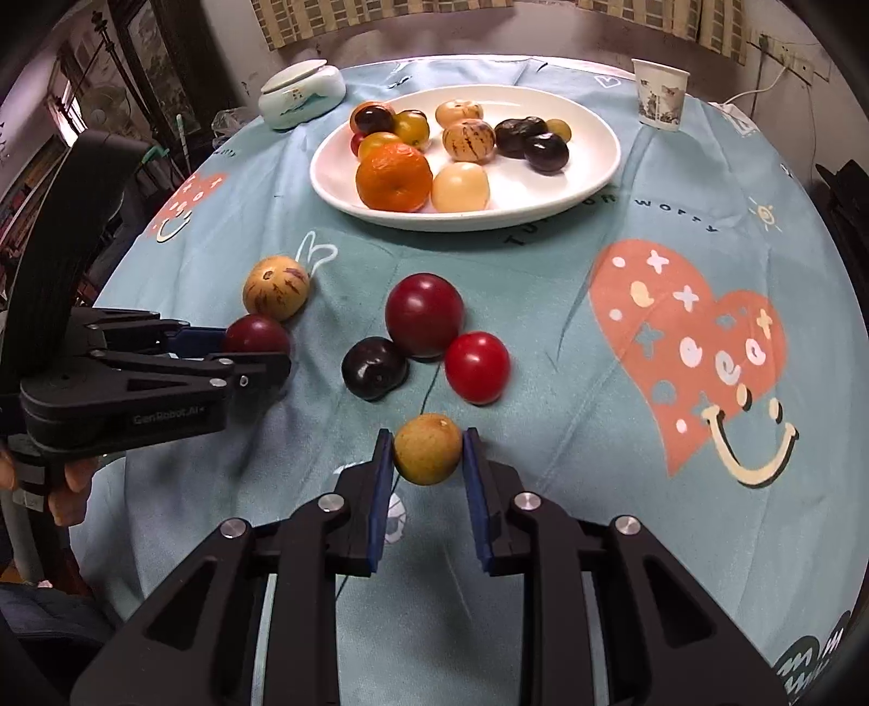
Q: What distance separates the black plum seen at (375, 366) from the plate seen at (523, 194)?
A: 159mm
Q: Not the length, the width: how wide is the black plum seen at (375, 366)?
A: 31mm
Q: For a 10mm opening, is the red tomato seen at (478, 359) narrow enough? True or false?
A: false
